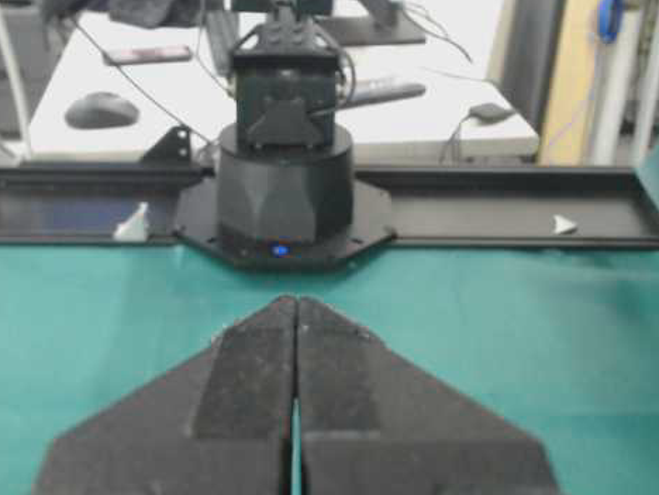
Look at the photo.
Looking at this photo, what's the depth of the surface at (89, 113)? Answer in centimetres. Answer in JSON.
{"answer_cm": 112.5}
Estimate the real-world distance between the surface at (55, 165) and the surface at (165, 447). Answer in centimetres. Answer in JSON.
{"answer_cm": 88.6}
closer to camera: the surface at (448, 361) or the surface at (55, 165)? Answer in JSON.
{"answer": "surface at (448, 361)"}
